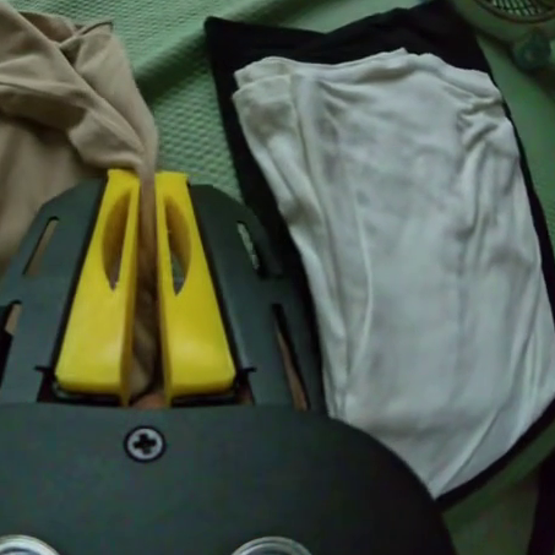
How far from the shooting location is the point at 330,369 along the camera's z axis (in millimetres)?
191

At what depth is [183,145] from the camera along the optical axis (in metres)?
0.216

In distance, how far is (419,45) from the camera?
280 millimetres

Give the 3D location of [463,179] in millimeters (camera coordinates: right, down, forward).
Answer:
(150, -65, 253)

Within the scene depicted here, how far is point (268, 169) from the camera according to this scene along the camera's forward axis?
0.204 meters

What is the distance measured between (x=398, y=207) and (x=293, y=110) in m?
0.094

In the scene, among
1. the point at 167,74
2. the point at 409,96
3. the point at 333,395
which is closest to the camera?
the point at 333,395

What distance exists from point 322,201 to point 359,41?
0.179 metres

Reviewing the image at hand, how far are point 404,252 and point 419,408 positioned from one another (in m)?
0.094

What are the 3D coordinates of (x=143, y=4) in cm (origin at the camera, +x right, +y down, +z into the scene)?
(-11.5, -26.5, 24.3)

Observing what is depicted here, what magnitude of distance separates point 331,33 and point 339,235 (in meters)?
0.191

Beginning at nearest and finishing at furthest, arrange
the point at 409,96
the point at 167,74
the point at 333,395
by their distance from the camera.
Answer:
the point at 333,395, the point at 167,74, the point at 409,96

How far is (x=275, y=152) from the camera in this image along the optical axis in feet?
0.668

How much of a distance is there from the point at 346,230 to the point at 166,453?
172 millimetres

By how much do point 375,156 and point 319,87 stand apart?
0.199 feet

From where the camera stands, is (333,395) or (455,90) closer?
(333,395)

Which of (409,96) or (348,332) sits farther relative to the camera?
(409,96)

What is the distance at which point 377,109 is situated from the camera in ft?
0.785

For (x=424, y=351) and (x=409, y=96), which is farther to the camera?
(x=409, y=96)

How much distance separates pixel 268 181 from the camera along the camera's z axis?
205 mm

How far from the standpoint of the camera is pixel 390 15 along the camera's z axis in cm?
28.3

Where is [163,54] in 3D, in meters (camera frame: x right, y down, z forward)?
(-0.078, -0.166, 0.209)

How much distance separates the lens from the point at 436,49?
28.5cm
